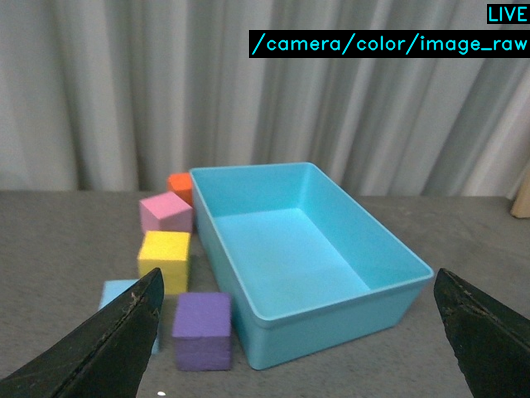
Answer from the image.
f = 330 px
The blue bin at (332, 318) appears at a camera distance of 34.3 centimeters.
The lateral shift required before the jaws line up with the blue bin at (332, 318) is 6.1 centimeters to the right.
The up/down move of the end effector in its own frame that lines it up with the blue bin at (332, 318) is 20.6 centimeters down.
